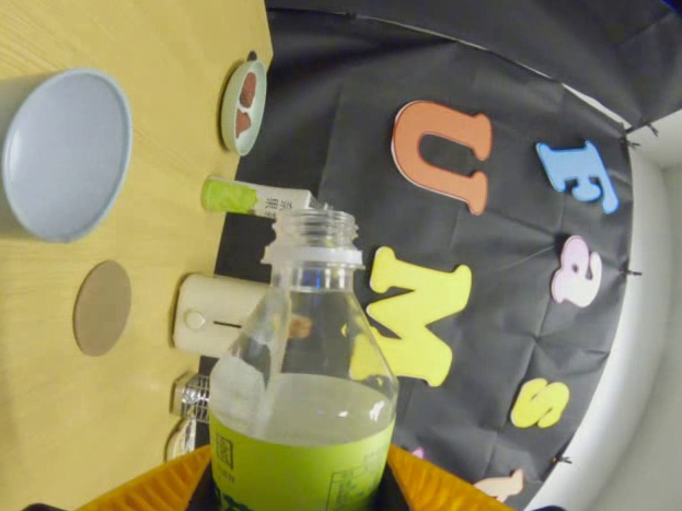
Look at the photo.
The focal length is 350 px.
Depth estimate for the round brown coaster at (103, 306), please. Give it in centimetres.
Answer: 28.1cm, roughly.
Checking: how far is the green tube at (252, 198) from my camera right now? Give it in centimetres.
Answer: About 52.8cm.
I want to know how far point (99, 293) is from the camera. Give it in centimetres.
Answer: I'd estimate 26.9cm.
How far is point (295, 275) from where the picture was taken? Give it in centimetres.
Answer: It's roughly 10.0cm from the lens.
